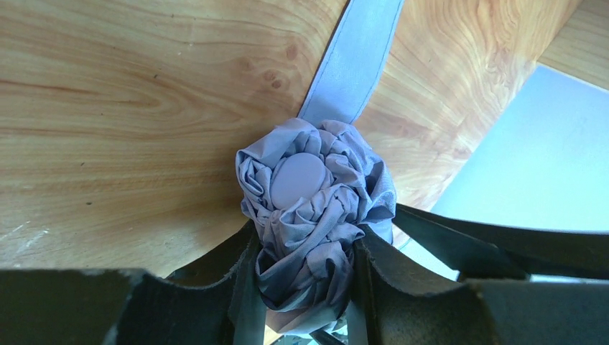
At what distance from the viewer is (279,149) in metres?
0.106

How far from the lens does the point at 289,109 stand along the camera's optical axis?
118 mm

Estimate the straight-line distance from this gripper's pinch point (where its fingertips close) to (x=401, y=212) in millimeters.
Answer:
72

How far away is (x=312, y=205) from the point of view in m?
0.102

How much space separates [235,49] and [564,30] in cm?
68.9

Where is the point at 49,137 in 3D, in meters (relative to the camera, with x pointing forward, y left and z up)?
(0.064, 0.055, 0.008)

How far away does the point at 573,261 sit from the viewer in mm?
147

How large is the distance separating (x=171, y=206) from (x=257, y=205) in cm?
2.8

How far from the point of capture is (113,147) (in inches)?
2.98

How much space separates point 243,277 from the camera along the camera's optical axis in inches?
2.98

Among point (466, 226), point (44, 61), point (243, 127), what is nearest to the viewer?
point (44, 61)

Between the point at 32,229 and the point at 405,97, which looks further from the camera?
the point at 405,97

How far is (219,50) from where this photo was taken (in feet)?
0.266

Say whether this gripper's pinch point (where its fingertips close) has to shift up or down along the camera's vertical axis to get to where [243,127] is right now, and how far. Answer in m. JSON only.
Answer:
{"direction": "up", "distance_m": 0.034}

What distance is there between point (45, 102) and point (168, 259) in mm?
74

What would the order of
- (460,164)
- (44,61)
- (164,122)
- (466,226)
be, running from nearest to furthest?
(44,61) → (164,122) → (466,226) → (460,164)

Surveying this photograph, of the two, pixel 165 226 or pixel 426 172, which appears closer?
pixel 165 226

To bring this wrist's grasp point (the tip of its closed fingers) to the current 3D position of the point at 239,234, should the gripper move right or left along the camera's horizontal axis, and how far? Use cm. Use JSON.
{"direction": "left", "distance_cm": 2.3}

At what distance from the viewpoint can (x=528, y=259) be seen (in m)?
0.160

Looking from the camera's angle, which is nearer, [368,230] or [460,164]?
[368,230]

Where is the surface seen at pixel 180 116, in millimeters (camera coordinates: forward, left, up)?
(85, 35, 16)

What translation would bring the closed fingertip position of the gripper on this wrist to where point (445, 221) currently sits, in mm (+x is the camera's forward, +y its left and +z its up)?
(33, -81, -10)

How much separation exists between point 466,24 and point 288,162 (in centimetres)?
16.8

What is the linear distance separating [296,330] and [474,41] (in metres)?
0.234

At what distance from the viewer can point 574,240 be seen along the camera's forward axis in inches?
6.08

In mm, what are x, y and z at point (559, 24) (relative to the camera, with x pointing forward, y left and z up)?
(490, -399, 241)

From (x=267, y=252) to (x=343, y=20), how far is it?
0.085 m
